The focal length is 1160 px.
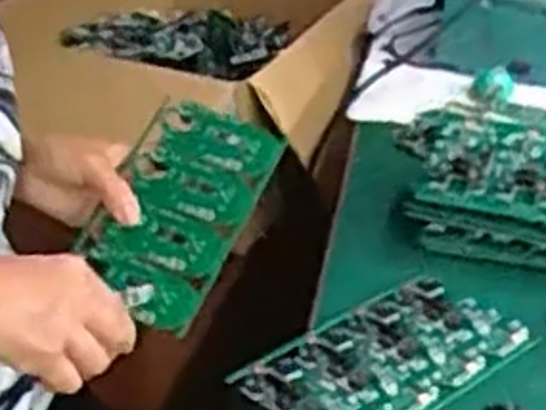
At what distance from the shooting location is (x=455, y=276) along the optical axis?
2.986ft

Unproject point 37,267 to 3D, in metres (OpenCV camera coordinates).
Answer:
(-0.150, 0.040, 0.727)

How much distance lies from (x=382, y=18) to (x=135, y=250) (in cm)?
56.2

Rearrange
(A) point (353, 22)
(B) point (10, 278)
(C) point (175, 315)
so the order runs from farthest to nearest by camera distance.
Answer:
(A) point (353, 22) → (C) point (175, 315) → (B) point (10, 278)

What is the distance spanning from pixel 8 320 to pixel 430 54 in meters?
0.661

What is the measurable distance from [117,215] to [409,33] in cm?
52.3

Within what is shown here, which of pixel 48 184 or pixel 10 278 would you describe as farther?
pixel 48 184

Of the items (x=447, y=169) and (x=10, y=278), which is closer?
(x=10, y=278)

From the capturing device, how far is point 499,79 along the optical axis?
115.0 centimetres

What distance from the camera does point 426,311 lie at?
0.815 m

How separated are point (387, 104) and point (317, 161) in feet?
0.298

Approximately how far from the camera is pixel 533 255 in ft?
2.909

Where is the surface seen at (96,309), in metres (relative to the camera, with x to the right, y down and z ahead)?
(-0.111, 0.066, 0.724)

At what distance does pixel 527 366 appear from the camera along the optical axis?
0.769 metres

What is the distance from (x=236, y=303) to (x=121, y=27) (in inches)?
17.58

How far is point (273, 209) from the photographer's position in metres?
1.199

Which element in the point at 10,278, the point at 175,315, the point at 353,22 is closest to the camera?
the point at 10,278

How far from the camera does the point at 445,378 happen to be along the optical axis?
0.758 meters

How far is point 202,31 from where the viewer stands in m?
1.488

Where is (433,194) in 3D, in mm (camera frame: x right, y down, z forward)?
(121, -8, 890)

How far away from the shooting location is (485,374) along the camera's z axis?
765mm

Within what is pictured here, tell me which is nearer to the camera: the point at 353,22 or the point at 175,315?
the point at 175,315

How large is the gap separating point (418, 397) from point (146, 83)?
1.925 feet
